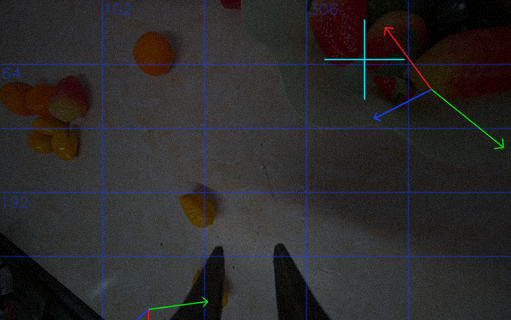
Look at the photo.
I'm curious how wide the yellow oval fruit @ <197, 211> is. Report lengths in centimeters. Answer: Around 2.6 centimetres
